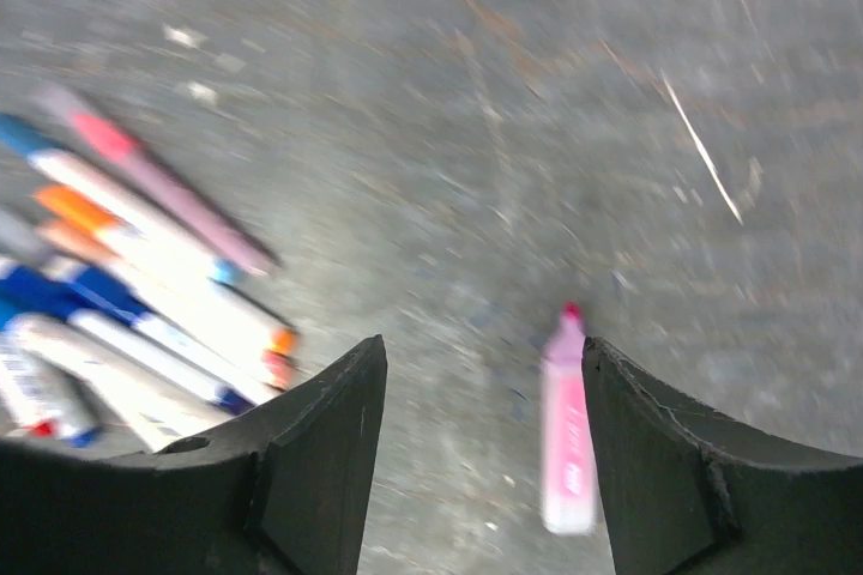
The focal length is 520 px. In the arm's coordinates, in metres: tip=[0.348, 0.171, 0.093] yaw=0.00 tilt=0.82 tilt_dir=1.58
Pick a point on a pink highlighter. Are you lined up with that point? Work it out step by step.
Pink highlighter: pixel (568, 478)
Where the gripper would land, going straight down: (487, 314)
Error right in the picture ≈ 0.036 m
Error up in the picture ≈ -0.071 m
Picture right, in the arm's axes = (cos(yaw), sin(yaw)) = (cos(0.00), sin(0.00)) = (1.000, 0.000)
Picture up, in the arm's axes = (-sin(yaw), cos(yaw)) = (0.000, 1.000)
Move = error right × picture right + error up × picture up = 0.036 × (1.000, 0.000) + (-0.071) × (0.000, 1.000) = (0.036, -0.071) m
New position = tip + move = (0.348, 0.171) + (0.036, -0.071) = (0.384, 0.100) m
Length of the move = √(0.036² + (-0.071)²) = 0.080 m
Lined up (within 0.02 m)? 0.080 ≥ 0.02, so no
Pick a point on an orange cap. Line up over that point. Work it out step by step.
Orange cap: pixel (78, 210)
Where the gripper would land, going straight down: (487, 314)
Error right in the picture ≈ -0.178 m
Error up in the picture ≈ 0.046 m
Picture right, in the arm's axes = (cos(yaw), sin(yaw)) = (cos(0.00), sin(0.00)) = (1.000, 0.000)
Picture up, in the arm's axes = (-sin(yaw), cos(yaw)) = (0.000, 1.000)
Move = error right × picture right + error up × picture up = -0.178 × (1.000, 0.000) + 0.046 × (0.000, 1.000) = (-0.178, 0.046) m
New position = tip + move = (0.348, 0.171) + (-0.178, 0.046) = (0.170, 0.217) m
Length of the move = √((-0.178)² + 0.046²) = 0.184 m
Lined up before moving (within 0.02 m)? 0.184 ≥ 0.02, so no
